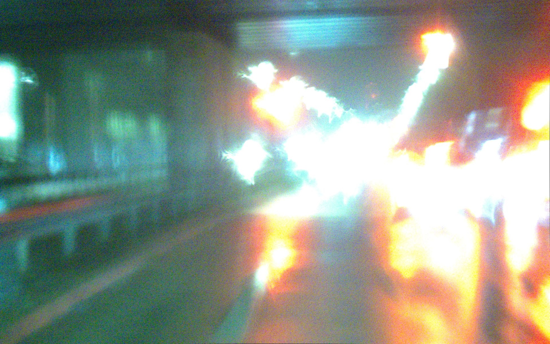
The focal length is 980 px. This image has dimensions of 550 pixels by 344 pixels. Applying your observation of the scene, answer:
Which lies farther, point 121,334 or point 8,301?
point 8,301

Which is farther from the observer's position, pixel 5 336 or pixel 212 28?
pixel 212 28

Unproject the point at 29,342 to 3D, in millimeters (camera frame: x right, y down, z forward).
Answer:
(-1923, 1369, 7758)

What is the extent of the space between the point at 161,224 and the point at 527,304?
9.97 metres

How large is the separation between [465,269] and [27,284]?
47.7 ft

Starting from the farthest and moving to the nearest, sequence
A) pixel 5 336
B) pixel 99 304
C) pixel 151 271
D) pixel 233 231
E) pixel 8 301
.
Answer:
pixel 233 231 → pixel 151 271 → pixel 99 304 → pixel 8 301 → pixel 5 336

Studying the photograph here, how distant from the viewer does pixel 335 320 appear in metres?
9.33

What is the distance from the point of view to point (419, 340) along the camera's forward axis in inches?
326

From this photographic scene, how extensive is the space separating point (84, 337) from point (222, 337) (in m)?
1.17

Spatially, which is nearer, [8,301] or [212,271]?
[8,301]

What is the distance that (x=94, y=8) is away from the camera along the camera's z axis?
80.6ft

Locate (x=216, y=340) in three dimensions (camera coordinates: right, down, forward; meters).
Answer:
(-0.47, 1.43, 8.25)

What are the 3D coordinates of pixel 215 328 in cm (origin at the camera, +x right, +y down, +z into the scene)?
(-51, 140, 864)

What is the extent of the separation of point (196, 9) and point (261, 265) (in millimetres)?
12056

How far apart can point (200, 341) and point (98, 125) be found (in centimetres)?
6582

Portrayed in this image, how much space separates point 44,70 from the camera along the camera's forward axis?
257ft

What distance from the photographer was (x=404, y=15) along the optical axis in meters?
27.1

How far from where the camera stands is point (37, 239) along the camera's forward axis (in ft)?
33.4

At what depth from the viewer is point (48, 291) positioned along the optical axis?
986 centimetres

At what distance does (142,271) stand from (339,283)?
254cm

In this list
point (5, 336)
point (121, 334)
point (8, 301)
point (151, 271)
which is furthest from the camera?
point (151, 271)

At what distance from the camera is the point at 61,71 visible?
7806 cm

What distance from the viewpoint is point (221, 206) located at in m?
25.7
